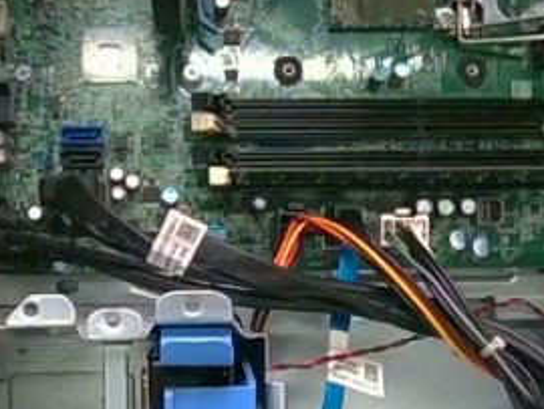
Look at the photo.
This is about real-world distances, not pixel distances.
direct distance the spot at column 395, row 295–the spot at column 444, row 172	6 cm
camera depth of the spot at column 518, row 387	27 cm
the spot at column 395, row 295 distance from lens	29 cm
depth to the spot at column 506, row 3	35 cm
depth of the spot at column 514, row 305	34 cm
measured depth of the spot at column 444, row 172	32 cm
the spot at column 420, row 279 camera depth	29 cm
depth to the spot at column 162, row 198	32 cm
